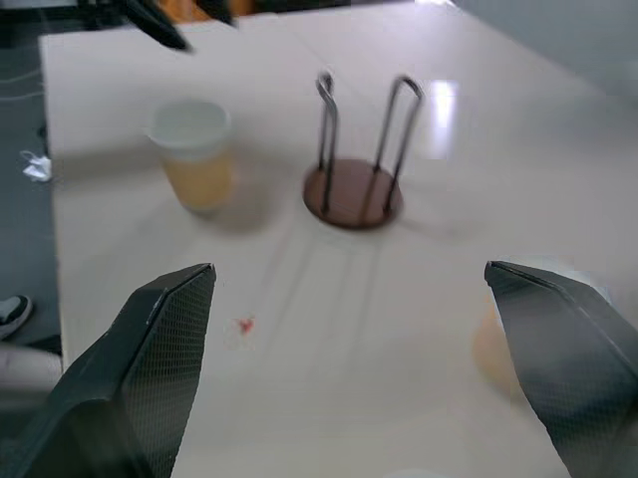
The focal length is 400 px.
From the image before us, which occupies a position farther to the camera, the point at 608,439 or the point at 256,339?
the point at 256,339

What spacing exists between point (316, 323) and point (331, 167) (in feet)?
0.59

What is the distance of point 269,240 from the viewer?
1.217 feet

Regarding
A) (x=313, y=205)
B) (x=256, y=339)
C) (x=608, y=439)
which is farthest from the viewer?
(x=313, y=205)

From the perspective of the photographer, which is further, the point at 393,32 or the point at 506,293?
the point at 393,32

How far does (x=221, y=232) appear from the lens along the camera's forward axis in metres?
0.37

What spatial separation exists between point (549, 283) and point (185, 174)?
0.32 metres

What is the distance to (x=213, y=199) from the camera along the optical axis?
38.4cm

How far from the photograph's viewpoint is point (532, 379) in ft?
0.27

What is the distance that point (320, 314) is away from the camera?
0.32m

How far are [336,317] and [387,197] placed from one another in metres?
0.15

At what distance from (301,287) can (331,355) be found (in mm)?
66

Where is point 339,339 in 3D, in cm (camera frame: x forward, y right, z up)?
(31.1, 2.0, -7.9)

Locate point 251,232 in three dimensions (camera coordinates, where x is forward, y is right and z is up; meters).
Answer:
(0.376, -0.059, 0.006)

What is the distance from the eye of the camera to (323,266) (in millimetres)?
357

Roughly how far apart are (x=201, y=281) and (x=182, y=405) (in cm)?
2.8

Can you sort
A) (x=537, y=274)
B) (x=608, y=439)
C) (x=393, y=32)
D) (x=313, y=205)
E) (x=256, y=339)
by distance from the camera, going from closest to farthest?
(x=608, y=439) < (x=537, y=274) < (x=256, y=339) < (x=313, y=205) < (x=393, y=32)

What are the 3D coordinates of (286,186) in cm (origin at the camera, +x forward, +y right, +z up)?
(42.0, -2.9, 5.6)

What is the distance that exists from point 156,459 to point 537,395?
0.07 m

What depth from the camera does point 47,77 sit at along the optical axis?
0.54 meters

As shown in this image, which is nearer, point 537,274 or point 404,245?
point 537,274

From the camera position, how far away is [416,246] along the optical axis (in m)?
0.38

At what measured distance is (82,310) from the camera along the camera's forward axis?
0.32m
